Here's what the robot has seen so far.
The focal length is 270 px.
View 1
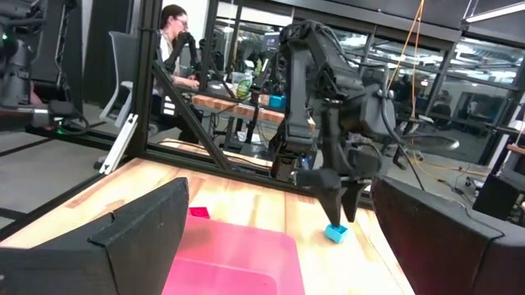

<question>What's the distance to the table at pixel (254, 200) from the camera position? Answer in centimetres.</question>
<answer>57.4 centimeters</answer>
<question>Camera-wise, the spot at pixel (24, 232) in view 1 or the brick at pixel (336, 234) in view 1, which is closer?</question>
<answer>The spot at pixel (24, 232) in view 1</answer>
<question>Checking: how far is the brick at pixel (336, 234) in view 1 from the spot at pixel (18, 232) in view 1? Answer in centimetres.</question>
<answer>48.1 centimeters</answer>
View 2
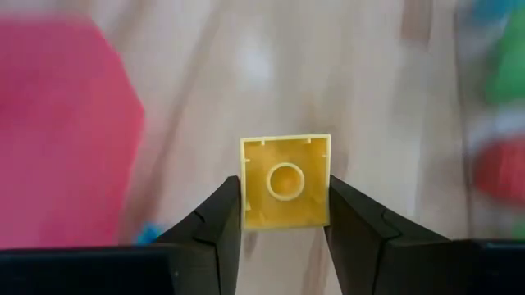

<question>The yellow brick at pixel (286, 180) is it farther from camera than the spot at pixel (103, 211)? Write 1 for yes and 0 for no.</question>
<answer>0</answer>
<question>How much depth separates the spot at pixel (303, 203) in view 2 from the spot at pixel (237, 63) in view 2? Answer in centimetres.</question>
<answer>10.5 centimeters</answer>
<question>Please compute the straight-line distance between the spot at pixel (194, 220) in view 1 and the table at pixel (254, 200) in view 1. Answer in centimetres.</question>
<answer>22.6 centimeters</answer>
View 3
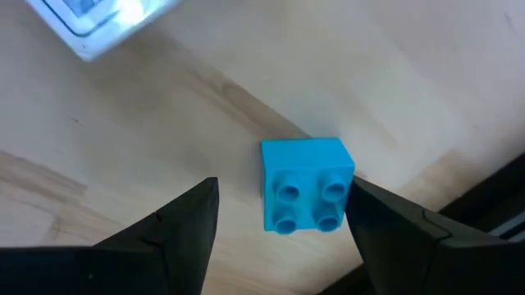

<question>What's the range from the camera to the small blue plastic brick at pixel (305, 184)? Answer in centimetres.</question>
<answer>10.1 centimeters</answer>
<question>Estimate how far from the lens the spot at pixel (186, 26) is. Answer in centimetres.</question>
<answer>9.3 centimeters</answer>
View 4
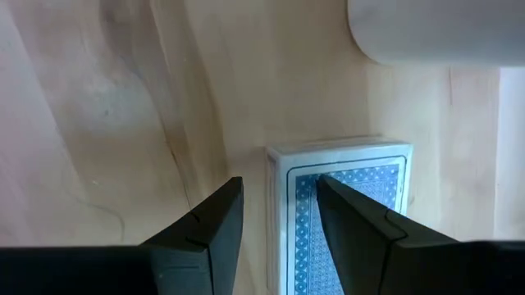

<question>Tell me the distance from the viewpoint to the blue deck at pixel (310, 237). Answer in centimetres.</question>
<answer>12.4 centimeters</answer>
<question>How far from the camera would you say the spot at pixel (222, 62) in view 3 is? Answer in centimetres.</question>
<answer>10.0 centimeters</answer>
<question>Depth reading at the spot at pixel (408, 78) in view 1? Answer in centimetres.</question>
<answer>441.8 centimeters</answer>
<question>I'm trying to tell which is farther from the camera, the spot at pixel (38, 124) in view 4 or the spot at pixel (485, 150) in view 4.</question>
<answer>The spot at pixel (485, 150) in view 4</answer>
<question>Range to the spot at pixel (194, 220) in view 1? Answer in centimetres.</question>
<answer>36.2 centimeters</answer>
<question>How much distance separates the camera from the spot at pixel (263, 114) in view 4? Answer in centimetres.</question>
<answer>12.6 centimeters</answer>
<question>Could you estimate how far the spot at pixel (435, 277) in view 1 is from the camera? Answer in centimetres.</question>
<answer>7.5 centimeters</answer>
